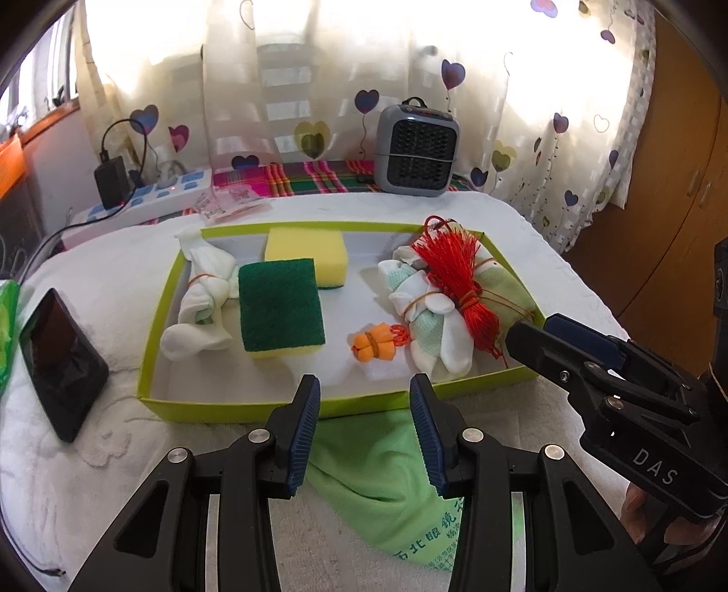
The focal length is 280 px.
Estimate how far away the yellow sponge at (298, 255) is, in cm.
20.5
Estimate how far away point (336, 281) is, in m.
0.207
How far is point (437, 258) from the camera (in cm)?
19.4
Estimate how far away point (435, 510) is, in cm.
12.1
